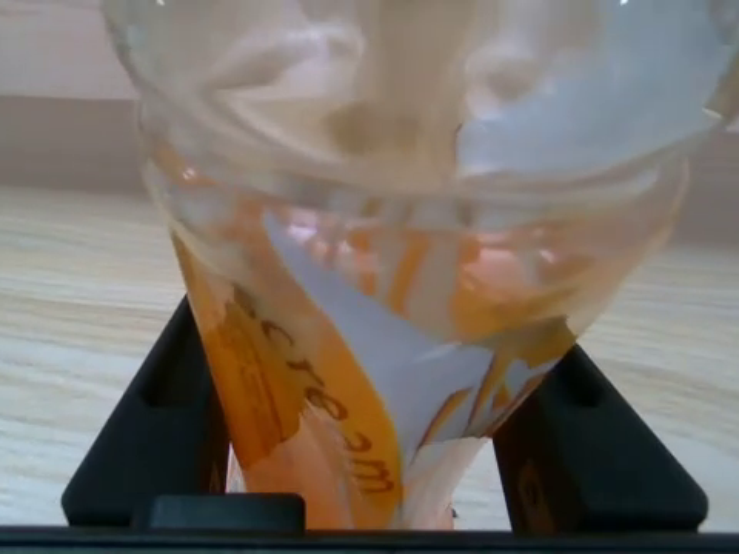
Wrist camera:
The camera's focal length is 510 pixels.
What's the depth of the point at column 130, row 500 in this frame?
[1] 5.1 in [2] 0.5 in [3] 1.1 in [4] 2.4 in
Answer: 4
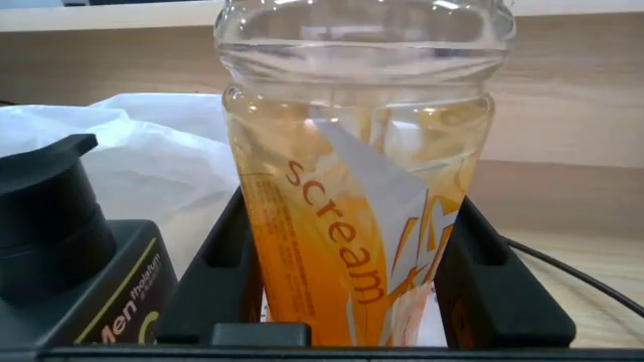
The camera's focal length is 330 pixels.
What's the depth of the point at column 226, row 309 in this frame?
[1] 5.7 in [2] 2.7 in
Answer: 2
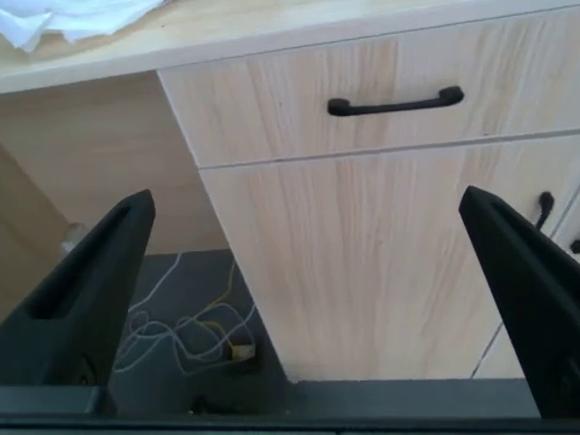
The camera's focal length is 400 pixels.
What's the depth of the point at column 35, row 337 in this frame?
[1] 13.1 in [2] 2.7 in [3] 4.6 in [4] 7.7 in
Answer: 2
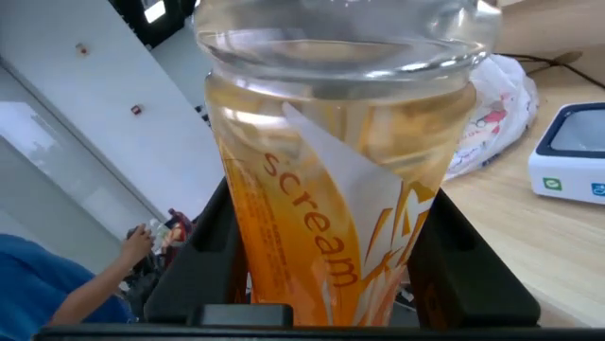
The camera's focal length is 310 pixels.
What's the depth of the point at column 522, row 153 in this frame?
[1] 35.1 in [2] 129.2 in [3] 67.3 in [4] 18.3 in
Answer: 4
